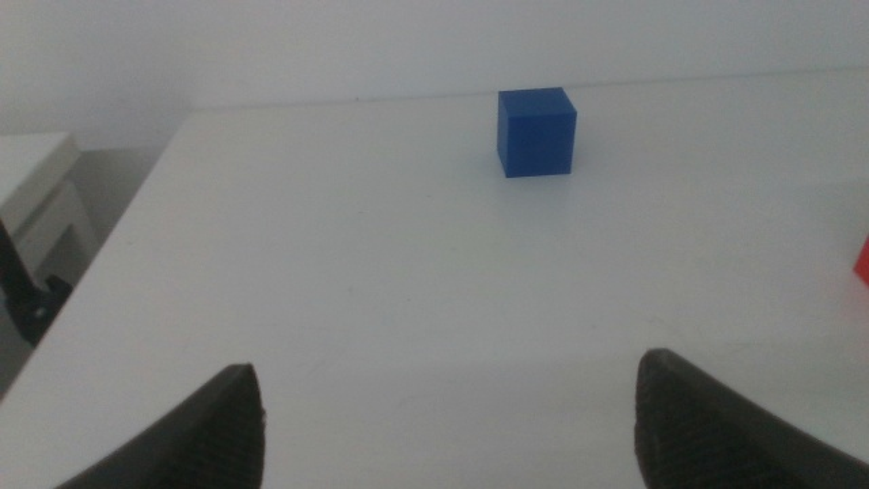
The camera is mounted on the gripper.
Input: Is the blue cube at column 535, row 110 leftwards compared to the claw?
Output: no
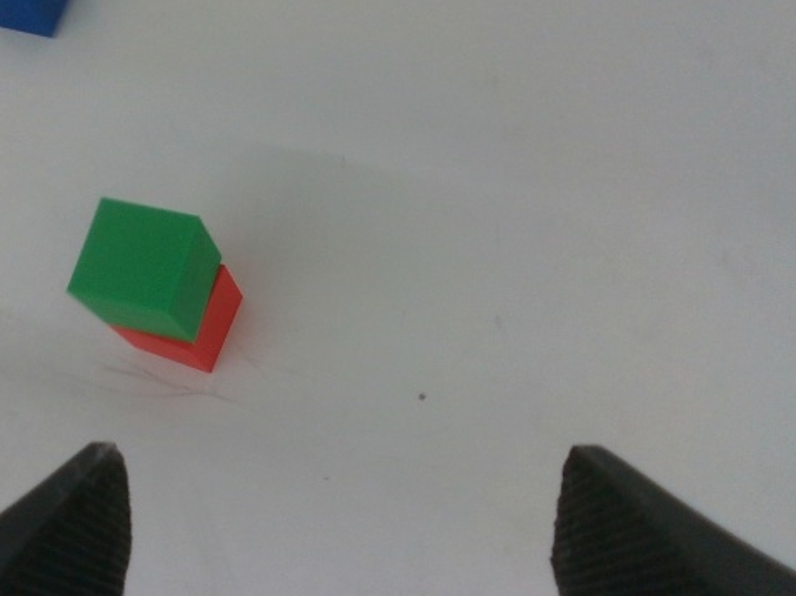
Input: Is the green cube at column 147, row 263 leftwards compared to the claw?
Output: yes
